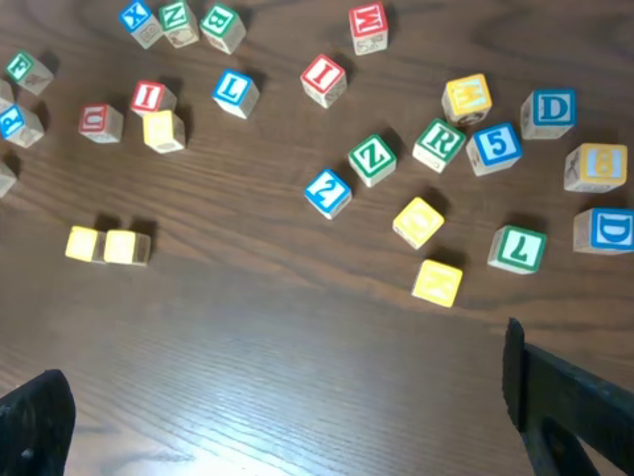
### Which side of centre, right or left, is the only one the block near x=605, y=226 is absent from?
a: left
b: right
a

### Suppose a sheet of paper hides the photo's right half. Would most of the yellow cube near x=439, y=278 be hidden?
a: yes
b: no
a

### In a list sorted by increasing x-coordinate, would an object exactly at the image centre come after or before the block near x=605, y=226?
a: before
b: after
a

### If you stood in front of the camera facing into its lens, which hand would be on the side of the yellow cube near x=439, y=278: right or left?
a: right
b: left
b

